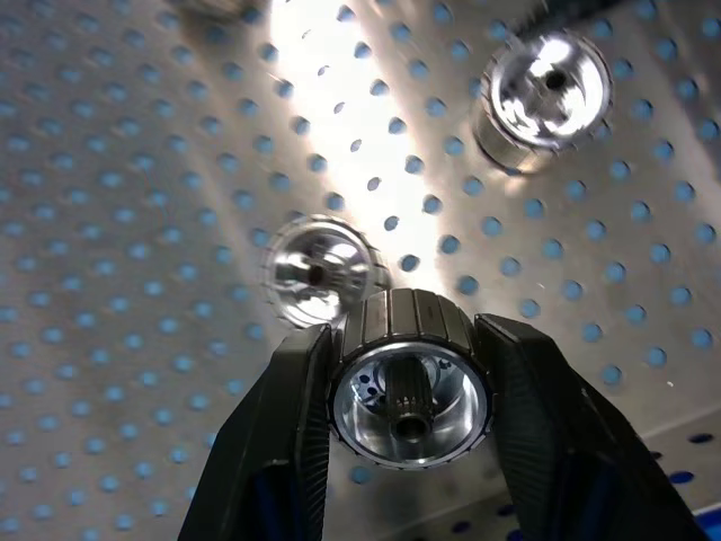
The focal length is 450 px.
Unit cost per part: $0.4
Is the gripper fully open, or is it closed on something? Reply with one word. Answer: Closed
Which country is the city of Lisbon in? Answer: Portugal
What's the distance from my viewpoint to the held roller @ 409,395? Reply in plain English. Answer: The camera depth at the held roller @ 409,395 is 87 mm.
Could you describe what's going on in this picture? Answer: Two black gripper fingers are holding a shiny, ribbed metal part with a hollow cup-like end and a central post. Similar round metal parts rest on a metal surface dotted with rows of small holes. Bright light reflects off the surface near the top.
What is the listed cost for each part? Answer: $0.4 per part
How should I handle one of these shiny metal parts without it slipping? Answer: Grip it firmly but gently by its ribbed outer side.
